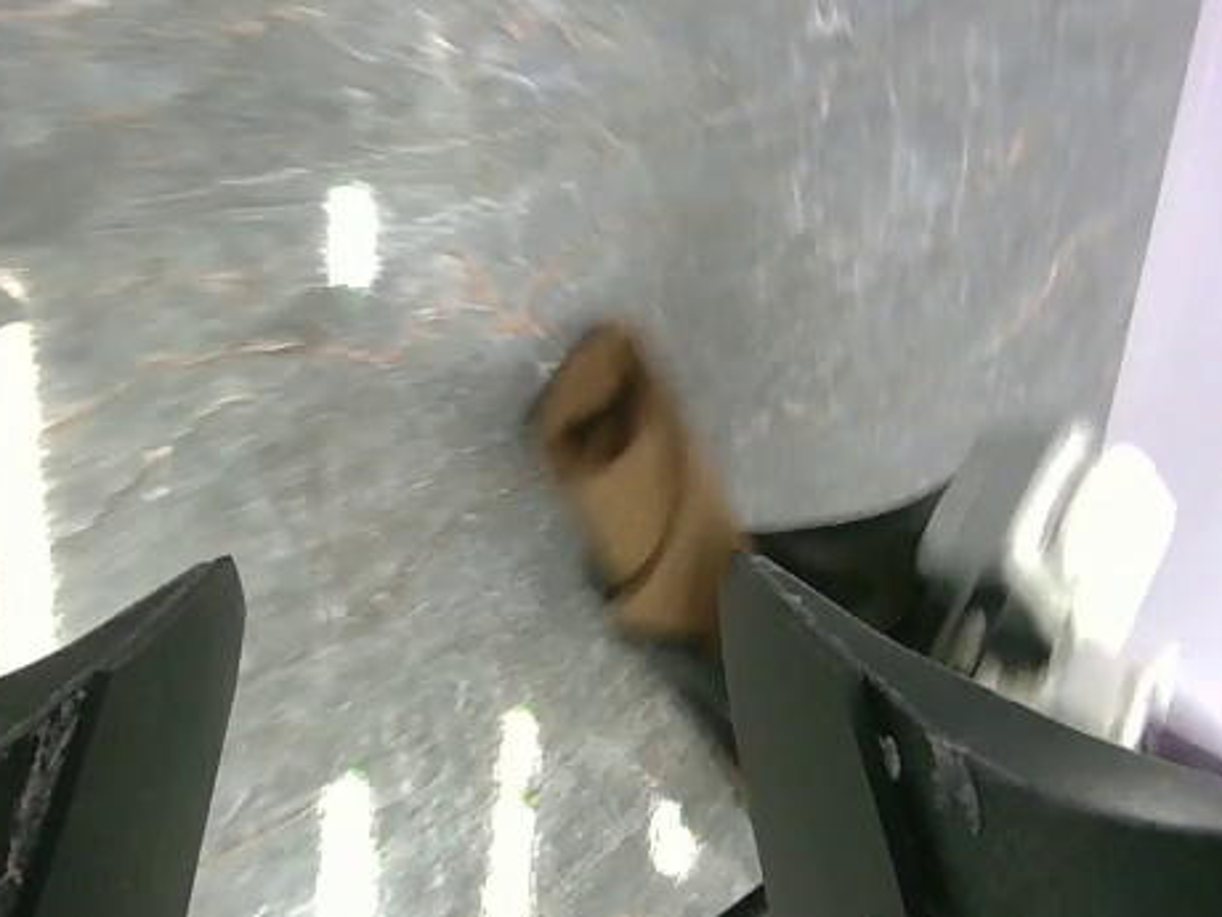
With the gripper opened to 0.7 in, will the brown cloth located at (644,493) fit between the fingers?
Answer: nope
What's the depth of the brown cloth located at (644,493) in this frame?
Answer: approx. 0.32 m
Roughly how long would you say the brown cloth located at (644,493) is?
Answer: approx. 0.11 m
